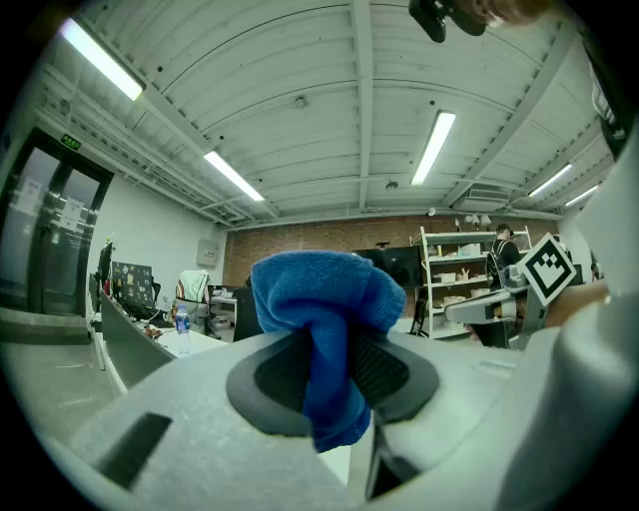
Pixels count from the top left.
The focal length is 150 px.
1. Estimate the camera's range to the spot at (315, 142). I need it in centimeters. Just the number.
173.1
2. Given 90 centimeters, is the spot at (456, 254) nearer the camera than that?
no
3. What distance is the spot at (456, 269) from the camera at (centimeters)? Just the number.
250.9
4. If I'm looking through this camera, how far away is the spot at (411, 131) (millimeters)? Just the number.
1426
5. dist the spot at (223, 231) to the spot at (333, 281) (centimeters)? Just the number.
462.1
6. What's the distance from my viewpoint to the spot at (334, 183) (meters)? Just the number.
2.629
